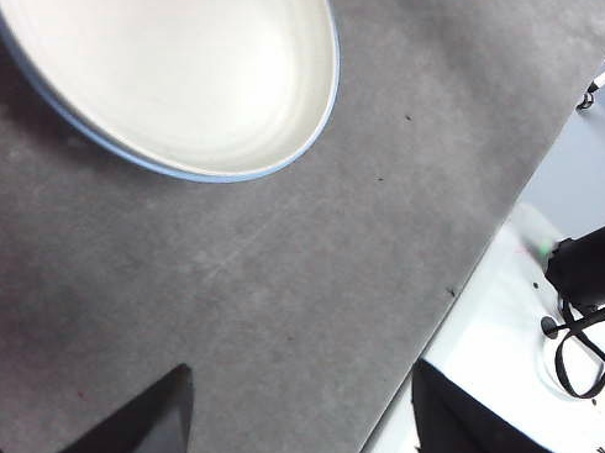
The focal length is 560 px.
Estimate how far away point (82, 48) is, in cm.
33.2
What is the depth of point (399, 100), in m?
0.50
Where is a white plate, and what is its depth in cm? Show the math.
Location: (189, 57)
Endpoints: (19, 64), (337, 64)
Size in the image = 337 − 19 = 318 px
Physical size ≈ 19.8 cm
Distance from the camera = focal length × physical size ÷ size in the image = 560 × 19.8 ÷ 318 = 34.9 cm
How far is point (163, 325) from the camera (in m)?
0.32
